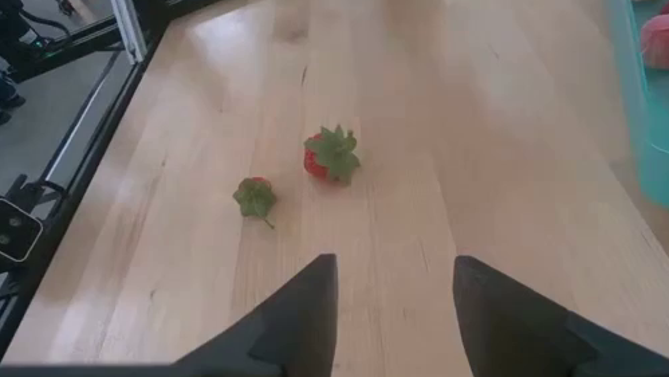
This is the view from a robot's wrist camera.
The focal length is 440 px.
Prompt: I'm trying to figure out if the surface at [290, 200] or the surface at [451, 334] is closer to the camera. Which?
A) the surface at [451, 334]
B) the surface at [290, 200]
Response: A

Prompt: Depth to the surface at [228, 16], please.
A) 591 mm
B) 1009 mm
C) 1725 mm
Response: A

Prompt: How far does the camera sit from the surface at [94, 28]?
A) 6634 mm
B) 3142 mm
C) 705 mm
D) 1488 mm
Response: C

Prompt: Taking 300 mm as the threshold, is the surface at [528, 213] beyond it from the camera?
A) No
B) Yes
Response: A

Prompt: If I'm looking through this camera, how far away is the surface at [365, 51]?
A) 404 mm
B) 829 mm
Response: A

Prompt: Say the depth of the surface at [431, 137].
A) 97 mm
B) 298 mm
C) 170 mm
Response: B

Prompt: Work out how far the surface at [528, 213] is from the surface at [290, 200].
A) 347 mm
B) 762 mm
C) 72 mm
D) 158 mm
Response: D

